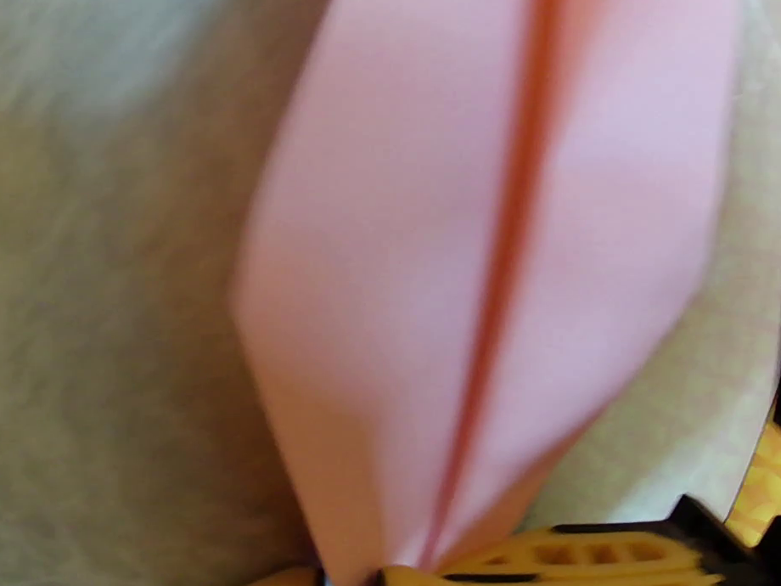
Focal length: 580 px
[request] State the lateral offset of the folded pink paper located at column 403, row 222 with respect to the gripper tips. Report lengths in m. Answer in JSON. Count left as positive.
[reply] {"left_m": -0.015}
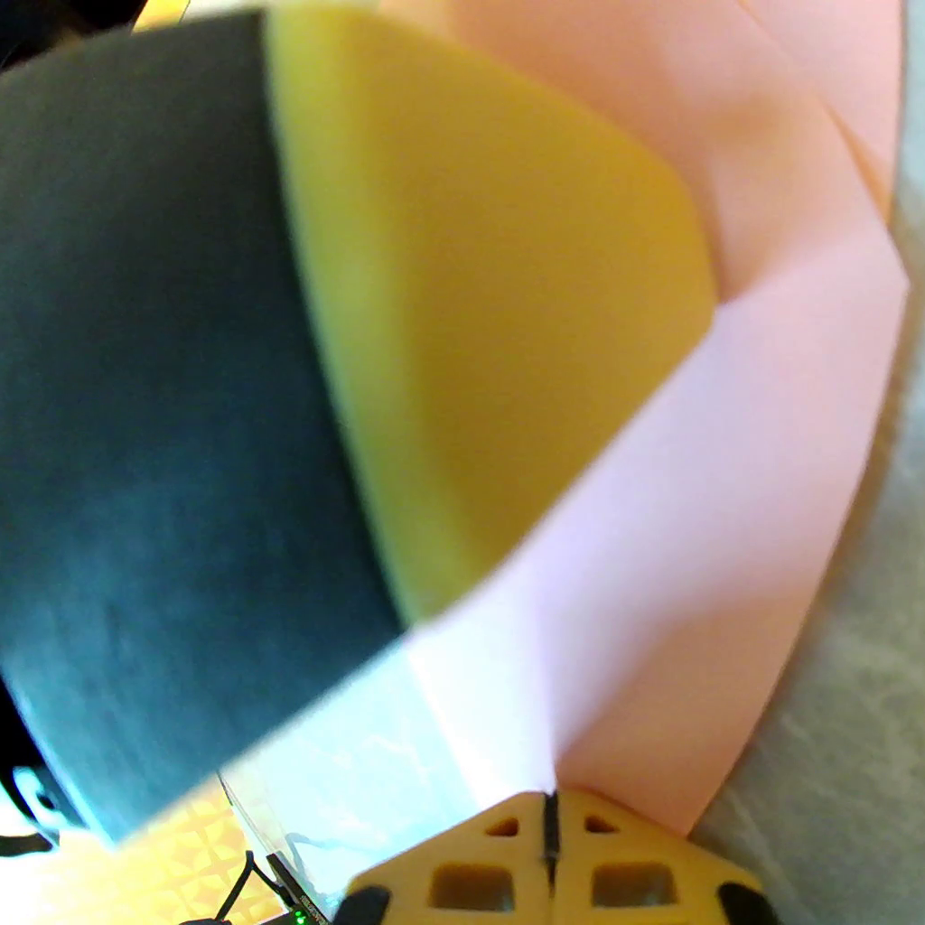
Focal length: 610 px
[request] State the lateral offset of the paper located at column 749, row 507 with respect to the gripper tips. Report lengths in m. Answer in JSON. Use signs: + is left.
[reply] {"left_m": -0.018}
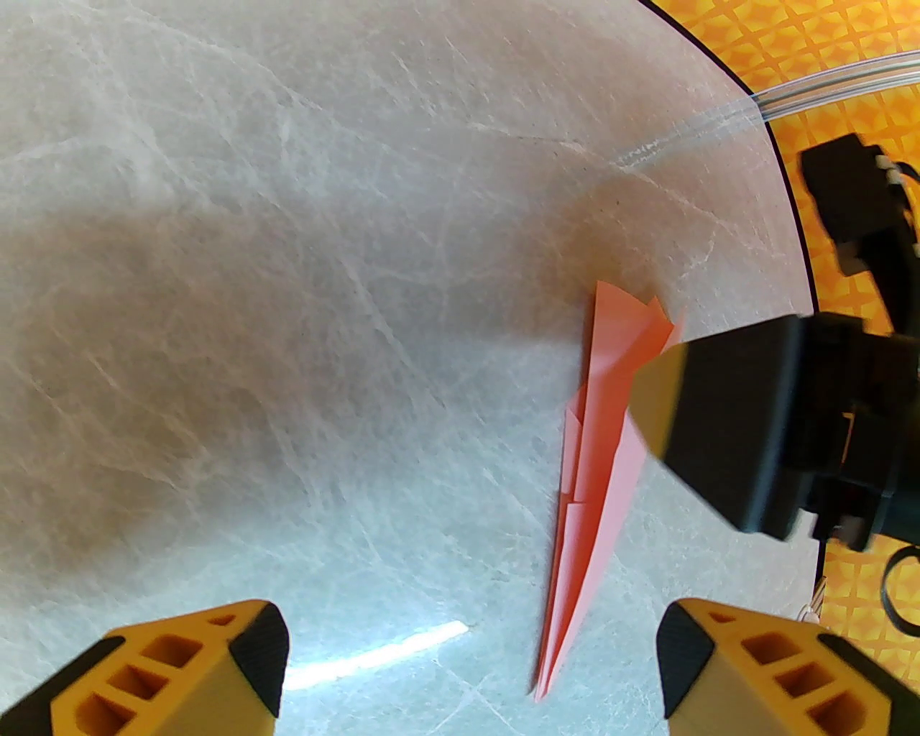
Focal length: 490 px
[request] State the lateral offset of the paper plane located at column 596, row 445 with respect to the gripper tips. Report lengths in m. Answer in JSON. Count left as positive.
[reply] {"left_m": -0.073}
